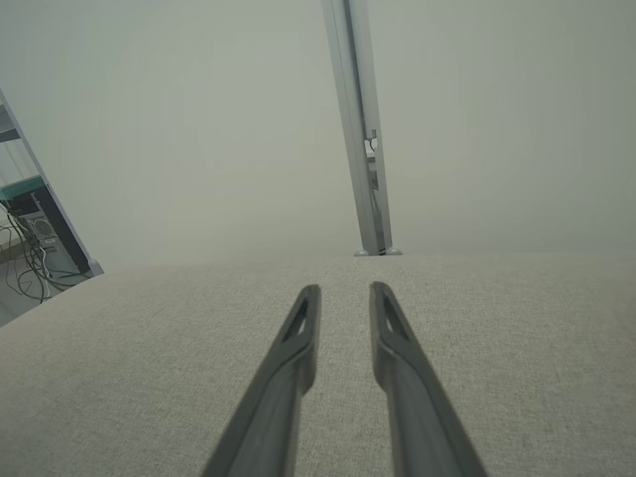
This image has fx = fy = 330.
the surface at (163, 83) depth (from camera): 75.7 cm.
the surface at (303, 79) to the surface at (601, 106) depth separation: 15.2 cm.
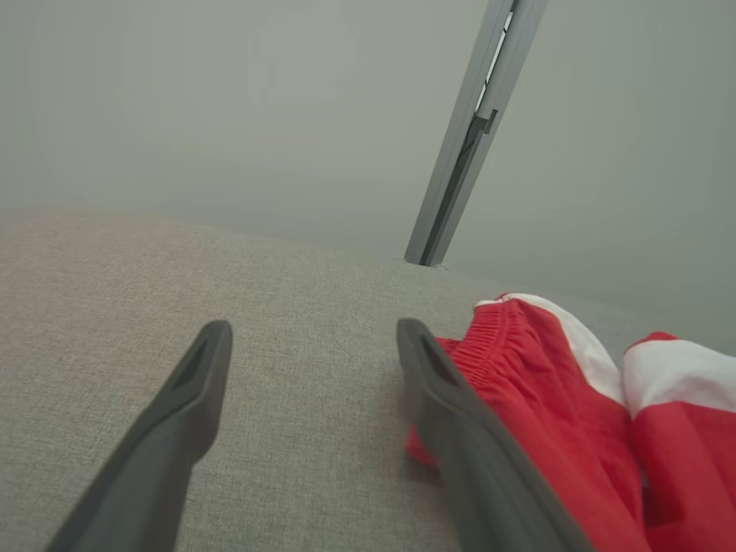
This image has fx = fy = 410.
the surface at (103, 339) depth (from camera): 22.4 cm.
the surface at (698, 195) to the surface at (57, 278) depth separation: 43.6 cm.
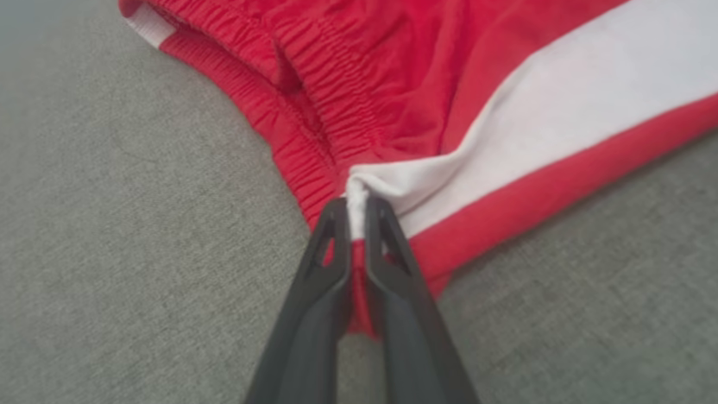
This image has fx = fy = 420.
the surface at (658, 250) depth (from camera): 11.0 cm.
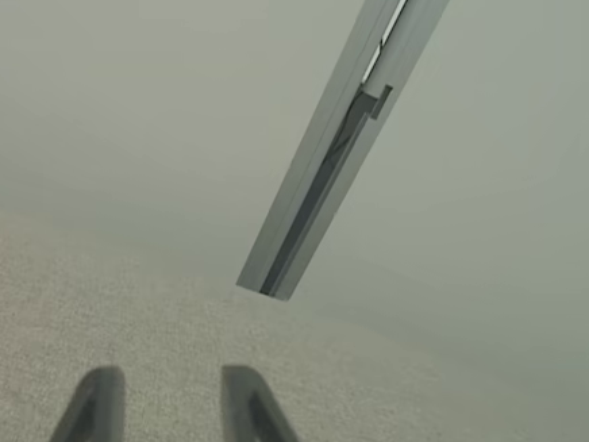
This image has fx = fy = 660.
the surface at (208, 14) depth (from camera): 66.6 cm.
